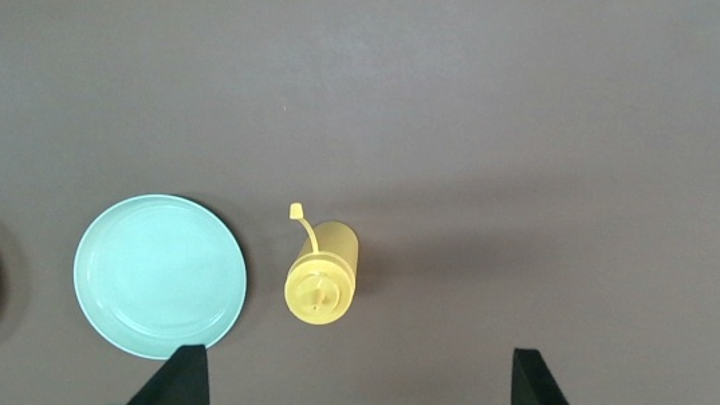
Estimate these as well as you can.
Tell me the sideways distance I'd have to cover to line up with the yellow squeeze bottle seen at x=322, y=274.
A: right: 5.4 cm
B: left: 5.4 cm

B

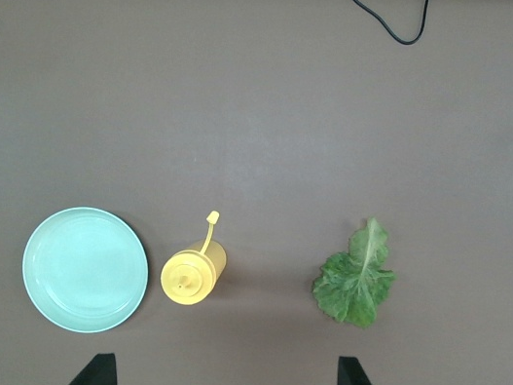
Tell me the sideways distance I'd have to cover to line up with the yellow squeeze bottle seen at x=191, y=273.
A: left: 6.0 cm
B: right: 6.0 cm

A

